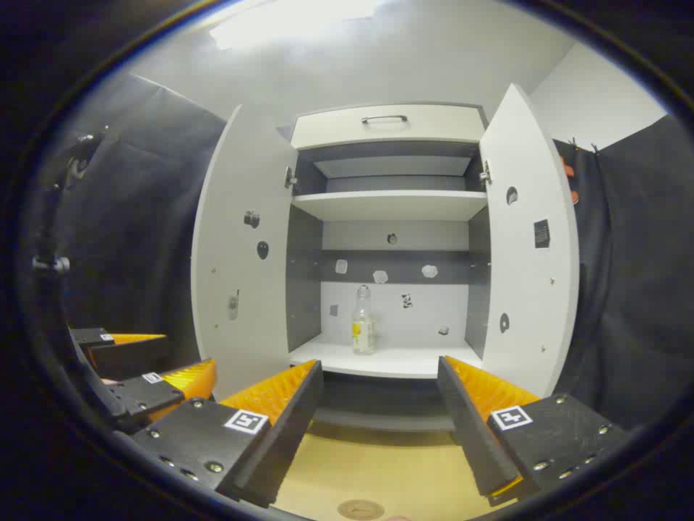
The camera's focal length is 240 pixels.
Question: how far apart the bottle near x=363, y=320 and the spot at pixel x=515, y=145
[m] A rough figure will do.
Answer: 0.59 m

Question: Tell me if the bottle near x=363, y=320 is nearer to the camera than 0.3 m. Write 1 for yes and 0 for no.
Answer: 0

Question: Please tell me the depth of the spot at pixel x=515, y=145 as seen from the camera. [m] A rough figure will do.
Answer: 0.26 m

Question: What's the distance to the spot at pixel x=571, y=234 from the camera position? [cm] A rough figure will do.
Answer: 16 cm

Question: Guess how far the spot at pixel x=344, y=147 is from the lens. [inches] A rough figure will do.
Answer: 22 in

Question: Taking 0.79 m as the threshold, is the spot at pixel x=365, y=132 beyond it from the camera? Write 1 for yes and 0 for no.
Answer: 0

